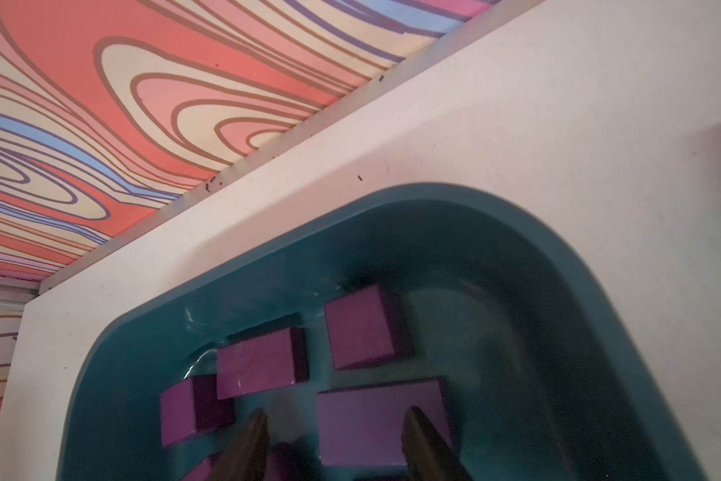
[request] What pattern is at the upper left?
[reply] It has a colourful pattern of swirling, wavy lines in red, pink, cream and blue.
[request] Tell me how far into the scene the storage bin at (561, 252) sits, measured from the camera. Give it in m.
[reply] 0.070 m
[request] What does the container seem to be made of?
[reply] It seems to be made of smooth plastic.
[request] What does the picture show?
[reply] A gripper is over a dark teal container holding several purple blocks on a white surface, with a colourful swirly pattern behind it.
[request] left/right + up/down from the gripper's centerline to the storage bin at (561, 252)
Give it in m.
[reply] Right: 0.054 m, up: 0.058 m
